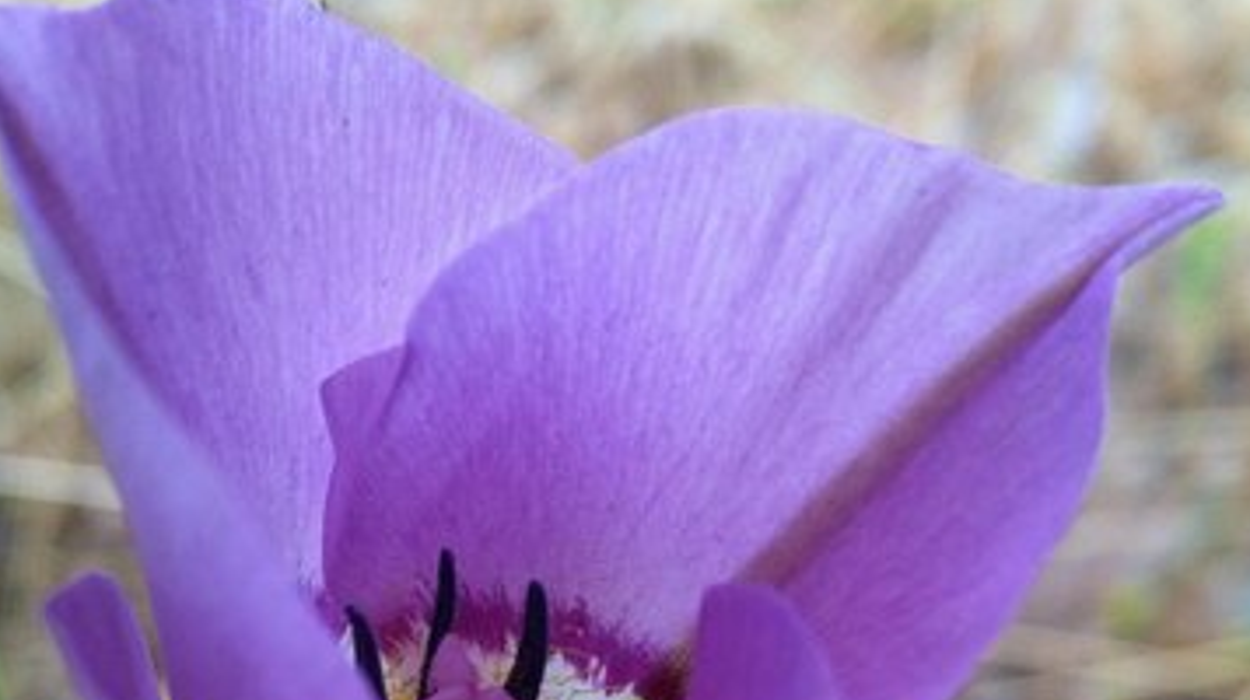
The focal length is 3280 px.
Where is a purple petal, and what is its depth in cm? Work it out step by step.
Location: (754, 400)
Opposite edges: (341, 456), (1209, 204)
Span in the image = sqrt((1209 - 341)^2 + (456 - 204)^2) = 904 px
Actual span ≈ 3.7 cm
Depth = focal length * actual span / span in the image = 3280 * 3.7 / 904 = 13.4 cm
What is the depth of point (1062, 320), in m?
0.130
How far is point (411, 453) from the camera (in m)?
0.139
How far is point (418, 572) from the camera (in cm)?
14.6
